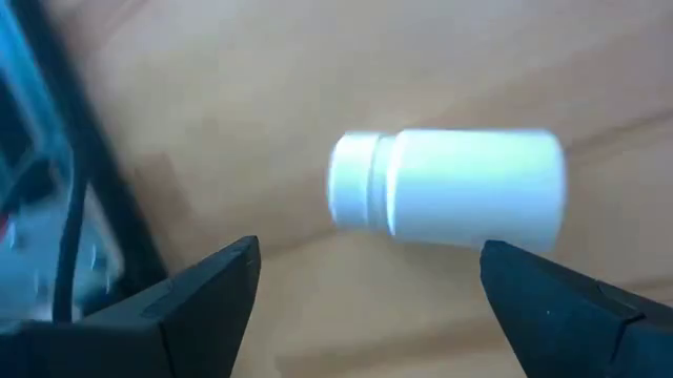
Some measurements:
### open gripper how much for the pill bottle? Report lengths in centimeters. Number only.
4.0

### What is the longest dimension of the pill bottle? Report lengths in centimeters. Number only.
7.7

